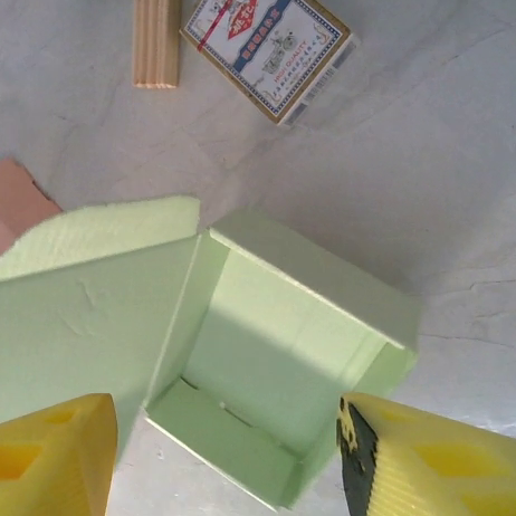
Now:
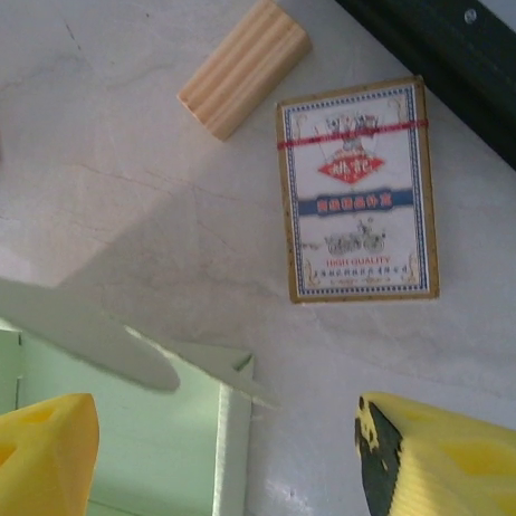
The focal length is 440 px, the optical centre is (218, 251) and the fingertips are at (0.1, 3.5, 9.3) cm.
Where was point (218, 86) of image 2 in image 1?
[147, 56]
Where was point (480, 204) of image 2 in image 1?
out of view
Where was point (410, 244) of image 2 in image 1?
[308, 21]
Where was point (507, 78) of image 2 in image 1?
out of view
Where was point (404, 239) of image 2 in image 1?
[303, 22]
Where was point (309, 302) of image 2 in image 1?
[285, 113]
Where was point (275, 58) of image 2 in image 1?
[163, 11]
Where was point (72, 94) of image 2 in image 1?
[85, 148]
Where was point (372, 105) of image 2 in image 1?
out of view
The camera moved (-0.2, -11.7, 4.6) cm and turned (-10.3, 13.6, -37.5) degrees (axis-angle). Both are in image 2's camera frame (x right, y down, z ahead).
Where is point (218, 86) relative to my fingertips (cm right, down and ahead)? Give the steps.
In image 1: (147, 56)
Lens distortion: small
Corrected for the turn = (147, 56) rotated by (10.3, -13.6, 37.5) degrees = (213, -91)
Shift in y = -91 - 86 = -177 px
Pixels from centre = -91 - 251 = -342 px
Depth = (focal length * move down - pixels from centre * move ahead) / shift = (440 * (-11.7) - (-342) * 4.6) / (-177) = (-5148 - (-1573.2)) / (-177) = -3574.8 / (-177) = 20.2 cm
Right of the camera = (x - centre x) * depth / focal length = (218 - 218) * 20.2 / 440 = 0.0 cm
Down from the camera = (y - centre y) * depth / focal length = (86 - 251) * 20.2 / 440 = -7.6 cm
Offset = (right, down, depth) - fingertips = (0.0, -7.6, 20.2) - (0.1, 3.5, 9.3) = (-0.1, -11.1, 10.9) cm
Is that point where the fingertips would close? no
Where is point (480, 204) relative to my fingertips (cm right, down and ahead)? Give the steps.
In image 1: out of view, so can't triangulate
Depth ~ 17.9 cm
Right of the camera = (x - centre x) * depth / focal length = (480 - 218) * 17.9 / 440 = 10.7 cm
Down from the camera = (y - centre y) * depth / focal length = (204 - 251) * 17.9 / 440 = -1.9 cm
Offset = (right, down, depth) - fingertips = (10.7, -1.9, 17.9) - (0.1, 3.5, 9.3) = (10.6, -5.4, 8.6) cm
Is that point where the fingertips would close? no
